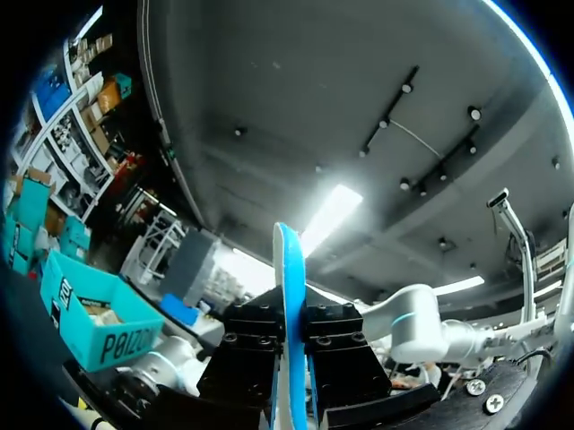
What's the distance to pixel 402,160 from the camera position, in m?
1.857m
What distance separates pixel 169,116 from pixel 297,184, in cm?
235.3cm
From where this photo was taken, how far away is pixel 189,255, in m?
1.674m
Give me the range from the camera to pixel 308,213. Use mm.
3409mm
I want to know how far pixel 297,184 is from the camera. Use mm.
2957mm
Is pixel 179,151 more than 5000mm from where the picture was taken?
No
